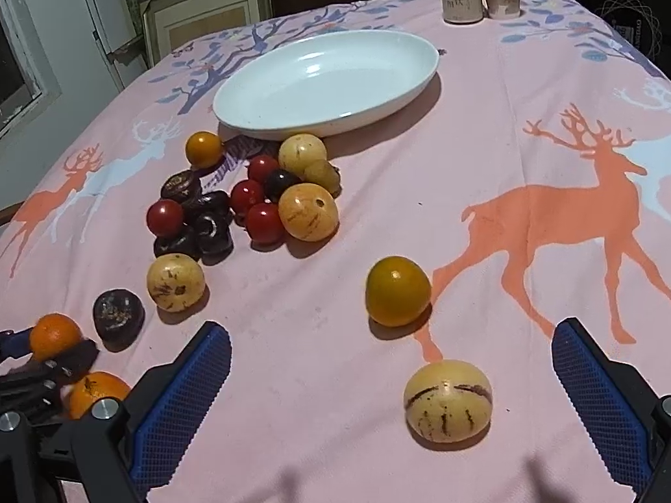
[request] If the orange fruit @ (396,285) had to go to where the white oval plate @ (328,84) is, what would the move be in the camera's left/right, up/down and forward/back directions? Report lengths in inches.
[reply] 3.2 inches left, 7.6 inches up, 10.0 inches forward.
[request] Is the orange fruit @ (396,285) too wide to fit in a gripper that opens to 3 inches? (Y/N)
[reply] N.
